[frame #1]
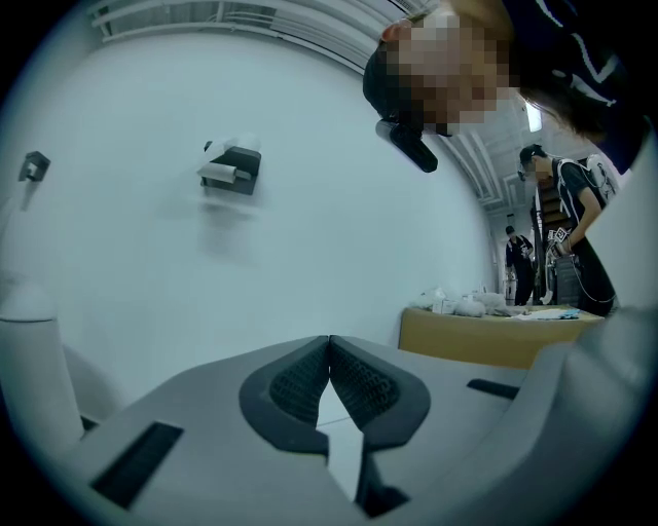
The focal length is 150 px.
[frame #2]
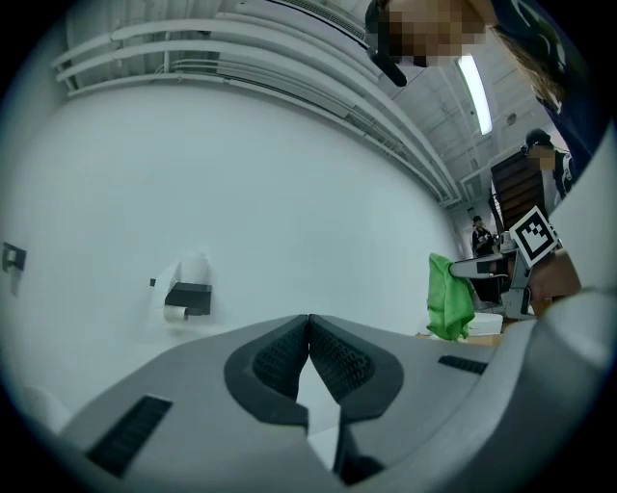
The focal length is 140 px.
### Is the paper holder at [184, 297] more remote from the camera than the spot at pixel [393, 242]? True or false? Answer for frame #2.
False

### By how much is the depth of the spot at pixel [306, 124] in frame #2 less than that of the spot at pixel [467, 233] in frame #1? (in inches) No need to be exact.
10 inches

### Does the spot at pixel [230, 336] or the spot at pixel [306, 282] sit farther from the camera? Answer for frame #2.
The spot at pixel [306, 282]

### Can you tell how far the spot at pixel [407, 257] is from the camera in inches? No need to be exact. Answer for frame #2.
41 inches

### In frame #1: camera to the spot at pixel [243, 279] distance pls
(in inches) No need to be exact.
17 inches

